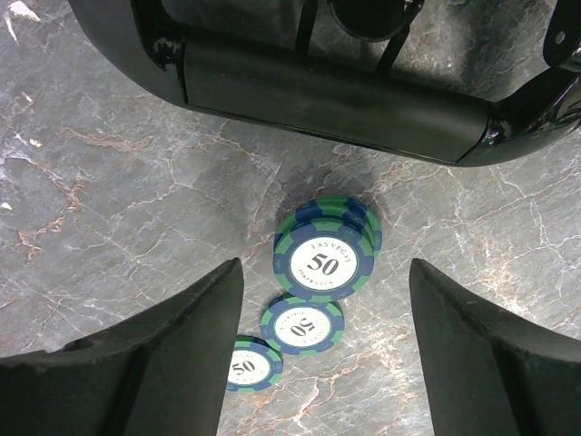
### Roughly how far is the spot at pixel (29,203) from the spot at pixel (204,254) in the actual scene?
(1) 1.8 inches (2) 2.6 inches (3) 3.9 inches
(2) 2.6 inches

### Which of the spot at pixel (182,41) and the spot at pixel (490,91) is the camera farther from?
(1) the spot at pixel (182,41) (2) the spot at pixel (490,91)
(2) the spot at pixel (490,91)

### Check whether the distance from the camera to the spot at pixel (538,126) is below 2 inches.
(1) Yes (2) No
(2) No

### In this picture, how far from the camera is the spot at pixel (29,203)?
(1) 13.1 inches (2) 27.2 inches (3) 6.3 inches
(3) 6.3 inches

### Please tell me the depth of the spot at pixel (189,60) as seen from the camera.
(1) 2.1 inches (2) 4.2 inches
(2) 4.2 inches

